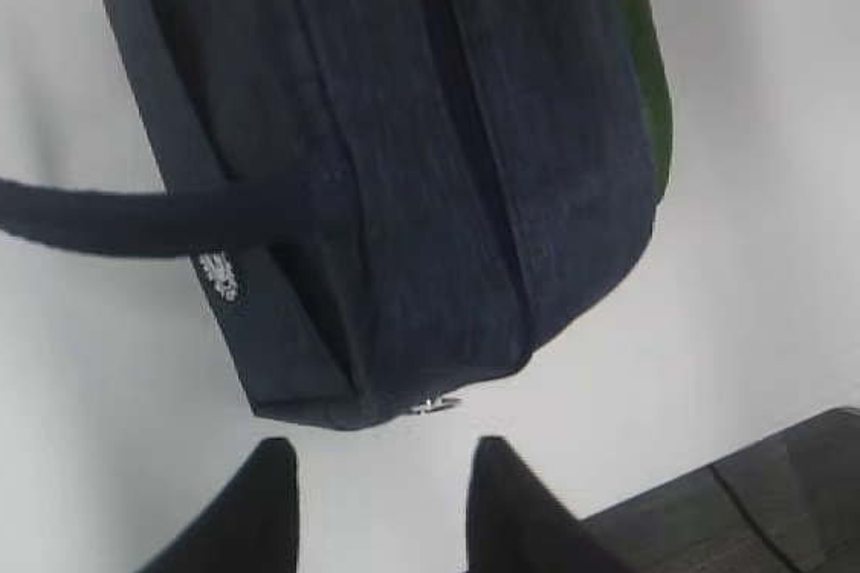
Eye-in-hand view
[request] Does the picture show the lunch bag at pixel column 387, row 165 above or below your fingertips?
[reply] above
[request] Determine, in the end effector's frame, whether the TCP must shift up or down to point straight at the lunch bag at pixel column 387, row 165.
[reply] up
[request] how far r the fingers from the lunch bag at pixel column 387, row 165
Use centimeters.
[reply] 9.8 centimetres
